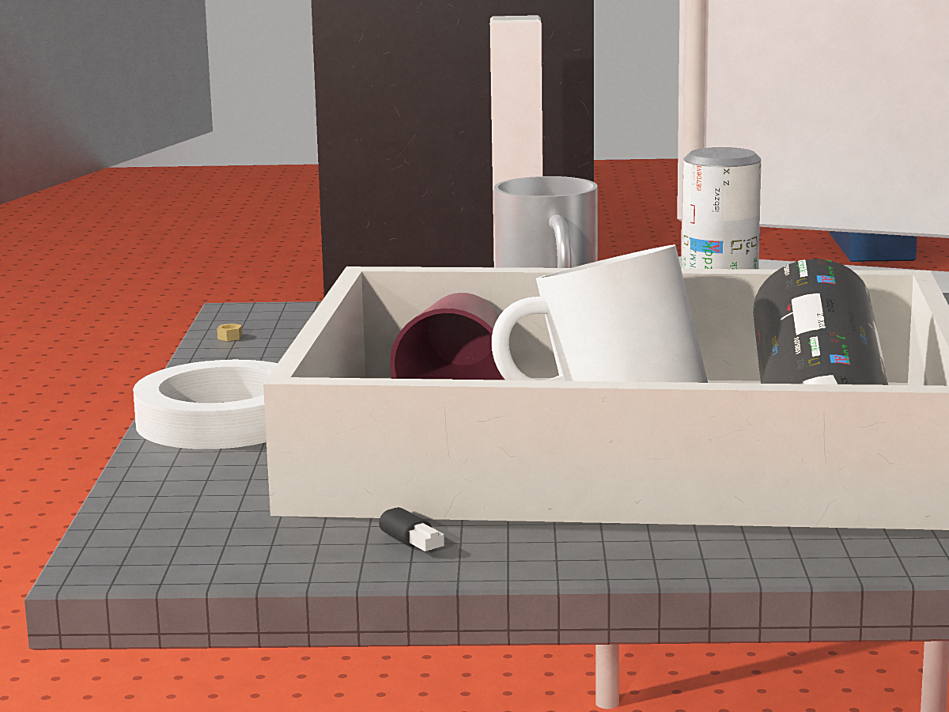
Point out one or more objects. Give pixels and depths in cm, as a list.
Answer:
- nut (229, 332): 134.2 cm

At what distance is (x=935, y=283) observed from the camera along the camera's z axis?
116.6cm

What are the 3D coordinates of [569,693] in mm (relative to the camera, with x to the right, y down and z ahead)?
(114, 408, 2258)

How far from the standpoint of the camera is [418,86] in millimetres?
3851

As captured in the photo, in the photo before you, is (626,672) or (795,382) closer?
(795,382)

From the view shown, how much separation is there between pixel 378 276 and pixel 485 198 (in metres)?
2.706

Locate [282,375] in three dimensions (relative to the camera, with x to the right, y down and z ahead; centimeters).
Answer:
(-10.3, 1.0, 100.5)

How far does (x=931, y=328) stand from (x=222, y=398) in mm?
448

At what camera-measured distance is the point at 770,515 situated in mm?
982

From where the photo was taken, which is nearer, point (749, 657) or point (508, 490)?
point (508, 490)

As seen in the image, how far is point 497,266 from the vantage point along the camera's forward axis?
1.377m

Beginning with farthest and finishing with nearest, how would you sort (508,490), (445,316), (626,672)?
(626,672) → (445,316) → (508,490)

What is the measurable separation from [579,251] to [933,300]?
1.001 feet

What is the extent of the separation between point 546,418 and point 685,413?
72 millimetres

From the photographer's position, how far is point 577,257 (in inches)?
53.27

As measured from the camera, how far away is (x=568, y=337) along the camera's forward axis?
1.060m

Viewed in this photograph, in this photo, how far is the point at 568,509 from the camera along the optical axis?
3.257 ft

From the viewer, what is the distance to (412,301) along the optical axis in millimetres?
1228
